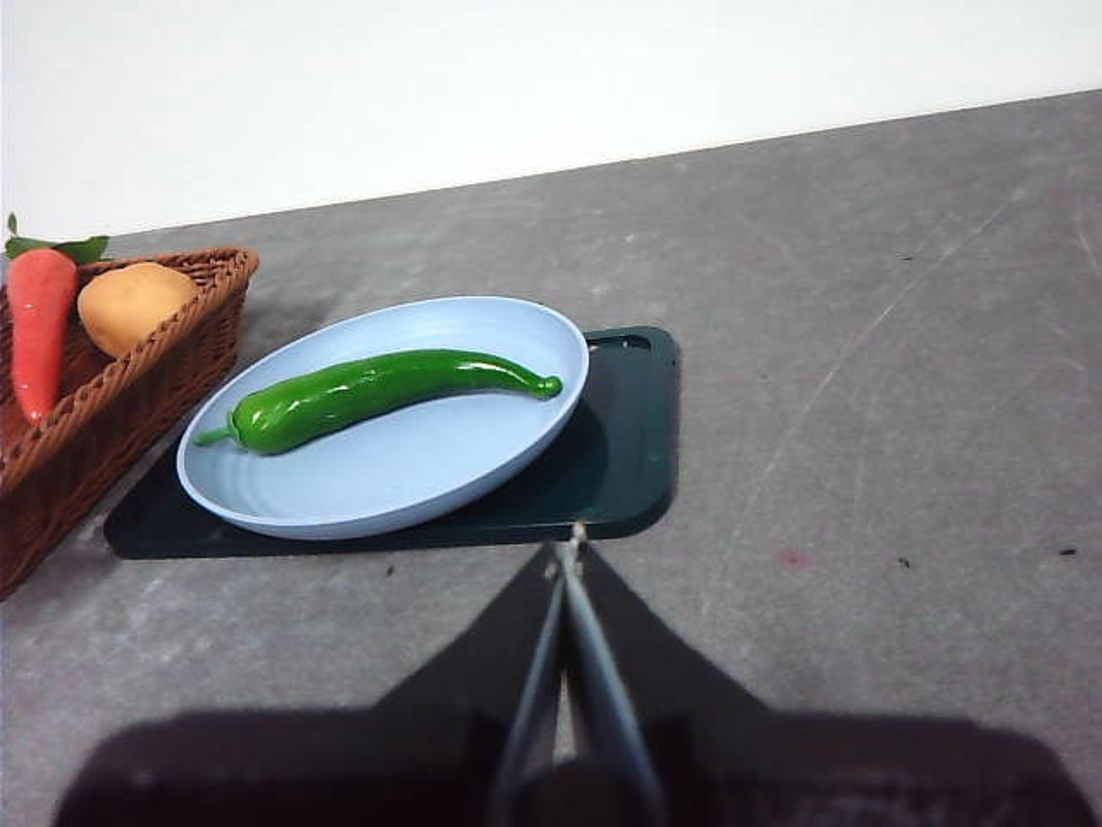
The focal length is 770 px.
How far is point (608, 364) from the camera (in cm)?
41.5
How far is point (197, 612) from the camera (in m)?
0.32
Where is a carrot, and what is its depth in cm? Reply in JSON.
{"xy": [43, 274], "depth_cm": 48.4}
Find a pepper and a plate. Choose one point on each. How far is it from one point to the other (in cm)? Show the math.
Pepper: at (293, 412), depth ≈ 38.2 cm
Plate: at (400, 469), depth ≈ 36.3 cm
Offset across the image ≈ 6.2 cm
Depth offset = 38.2 - 36.3 = 1.9 cm
Straight-line distance = √(offset across the image² + depth offset²) = √(6.2² + 1.9²) = 6.5 cm
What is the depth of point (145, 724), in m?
0.28
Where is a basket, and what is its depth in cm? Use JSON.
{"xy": [121, 404], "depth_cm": 38.6}
